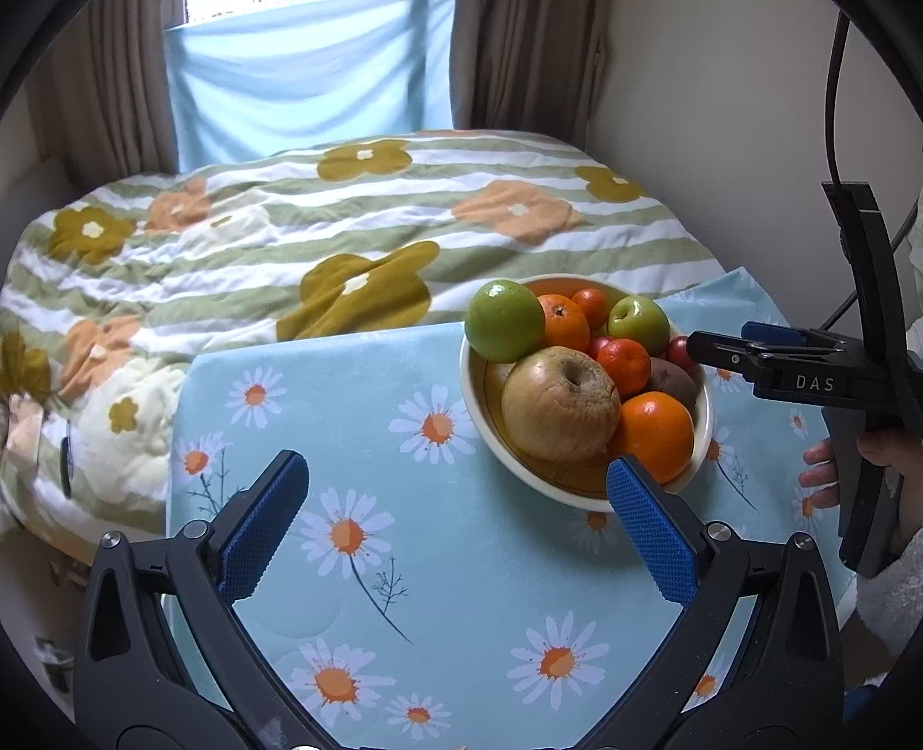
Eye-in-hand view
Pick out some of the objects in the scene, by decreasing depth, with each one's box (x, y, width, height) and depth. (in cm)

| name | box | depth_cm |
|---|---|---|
| orange fruit | [572, 288, 39, 43] | 27.4 |
| green apple | [607, 295, 63, 62] | 24.6 |
| orange fruit | [538, 294, 52, 58] | 24.2 |
| brown kiwi | [646, 358, 51, 56] | 22.3 |
| beige bowl | [460, 275, 254, 237] | 21.4 |
| orange fruit | [596, 339, 56, 61] | 21.3 |
| green apple | [464, 280, 81, 83] | 21.0 |
| orange fruit | [607, 392, 88, 93] | 18.5 |
| brown apple | [501, 347, 120, 116] | 18.0 |
| light blue cloth | [168, 271, 683, 479] | 17.4 |

